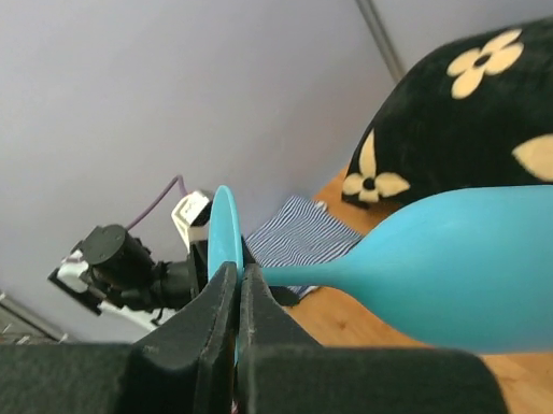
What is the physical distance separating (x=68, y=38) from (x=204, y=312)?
0.815 meters

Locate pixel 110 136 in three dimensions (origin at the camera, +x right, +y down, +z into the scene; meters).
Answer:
(-0.332, -0.142, 0.825)

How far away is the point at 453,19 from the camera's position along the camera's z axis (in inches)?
33.83

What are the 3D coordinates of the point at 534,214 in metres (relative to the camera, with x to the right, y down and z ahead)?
(0.093, 0.003, 0.153)

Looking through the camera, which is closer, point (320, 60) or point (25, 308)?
point (25, 308)

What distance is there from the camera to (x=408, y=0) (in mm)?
913

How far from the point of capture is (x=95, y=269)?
1.500 feet

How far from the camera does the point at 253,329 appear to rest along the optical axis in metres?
0.084

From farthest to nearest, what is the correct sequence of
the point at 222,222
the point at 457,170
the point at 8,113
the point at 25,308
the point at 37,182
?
the point at 25,308 > the point at 37,182 > the point at 8,113 > the point at 457,170 > the point at 222,222

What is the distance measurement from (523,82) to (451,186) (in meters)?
0.162

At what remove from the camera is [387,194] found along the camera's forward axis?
72.4cm

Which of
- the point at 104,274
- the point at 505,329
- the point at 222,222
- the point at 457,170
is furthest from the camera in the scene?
the point at 457,170

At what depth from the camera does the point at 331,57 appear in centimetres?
100.6

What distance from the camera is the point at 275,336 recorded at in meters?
0.081

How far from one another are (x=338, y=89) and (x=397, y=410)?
3.487 feet

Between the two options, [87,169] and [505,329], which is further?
[87,169]

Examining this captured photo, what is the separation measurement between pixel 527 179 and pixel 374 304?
17.04 inches

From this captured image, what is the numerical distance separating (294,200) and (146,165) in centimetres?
36.0

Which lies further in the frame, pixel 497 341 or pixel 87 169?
pixel 87 169

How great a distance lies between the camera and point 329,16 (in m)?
0.973

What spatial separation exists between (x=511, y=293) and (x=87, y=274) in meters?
0.533

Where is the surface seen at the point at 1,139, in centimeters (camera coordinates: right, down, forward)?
(-50.1, -12.4, 73.9)

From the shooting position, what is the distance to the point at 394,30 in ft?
3.313
